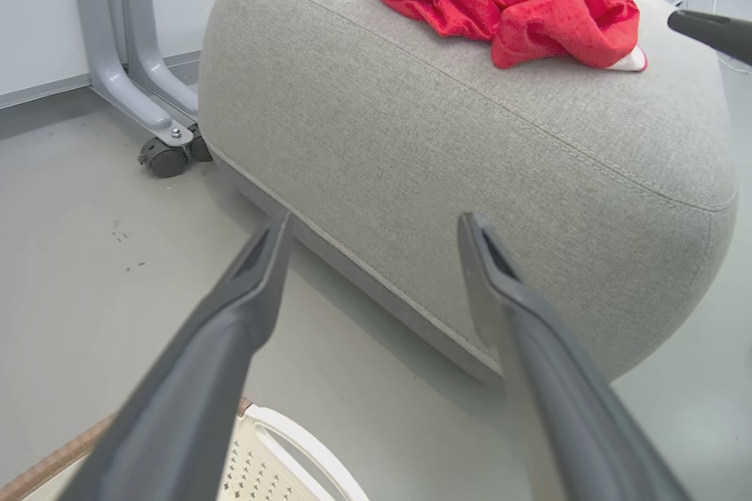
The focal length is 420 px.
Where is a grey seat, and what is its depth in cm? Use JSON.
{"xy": [372, 129], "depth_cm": 35.5}
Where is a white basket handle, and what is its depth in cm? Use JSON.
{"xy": [266, 420], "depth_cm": 27.2}
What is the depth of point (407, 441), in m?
0.433
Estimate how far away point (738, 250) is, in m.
0.884
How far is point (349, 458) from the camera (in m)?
0.407
